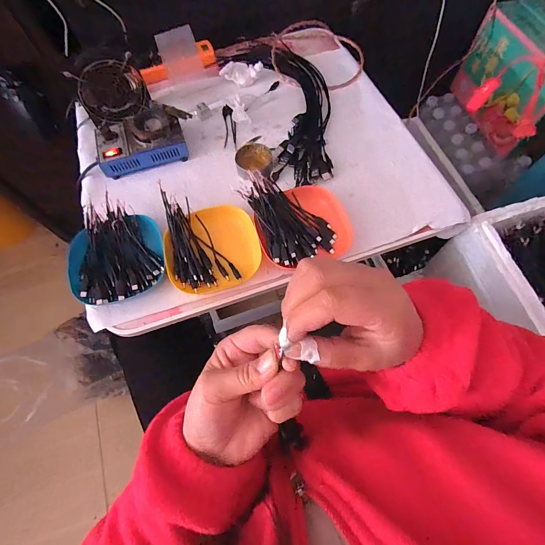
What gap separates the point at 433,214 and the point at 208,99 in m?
0.49

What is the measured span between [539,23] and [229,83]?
765 millimetres

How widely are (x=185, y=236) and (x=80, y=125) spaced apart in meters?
0.38

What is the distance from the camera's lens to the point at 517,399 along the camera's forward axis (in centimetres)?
27.2

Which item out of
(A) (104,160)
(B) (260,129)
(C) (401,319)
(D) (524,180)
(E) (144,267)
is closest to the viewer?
(C) (401,319)

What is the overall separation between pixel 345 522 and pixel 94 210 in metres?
0.51

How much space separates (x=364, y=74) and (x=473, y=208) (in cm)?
48.6

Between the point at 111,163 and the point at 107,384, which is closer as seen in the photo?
the point at 111,163

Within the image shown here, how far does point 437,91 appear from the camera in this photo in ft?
3.20

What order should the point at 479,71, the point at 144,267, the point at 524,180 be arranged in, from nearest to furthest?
the point at 144,267
the point at 524,180
the point at 479,71

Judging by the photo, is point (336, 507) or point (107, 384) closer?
point (336, 507)

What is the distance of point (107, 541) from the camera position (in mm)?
254

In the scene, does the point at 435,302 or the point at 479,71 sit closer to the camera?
the point at 435,302

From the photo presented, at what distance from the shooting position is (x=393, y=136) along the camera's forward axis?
585 mm

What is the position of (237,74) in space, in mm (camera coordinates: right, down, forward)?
(-72, -410, 655)

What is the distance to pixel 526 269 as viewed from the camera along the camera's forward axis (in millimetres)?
529

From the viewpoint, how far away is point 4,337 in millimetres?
1203

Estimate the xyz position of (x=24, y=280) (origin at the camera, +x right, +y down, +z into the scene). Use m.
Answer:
(-0.986, 0.029, 1.260)

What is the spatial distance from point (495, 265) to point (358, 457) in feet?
1.36

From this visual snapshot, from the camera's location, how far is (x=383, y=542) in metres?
0.18

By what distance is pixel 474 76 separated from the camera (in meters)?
0.92

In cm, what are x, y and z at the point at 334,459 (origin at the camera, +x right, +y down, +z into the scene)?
(5.0, 15.0, 25.5)

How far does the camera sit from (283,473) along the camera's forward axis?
270 mm
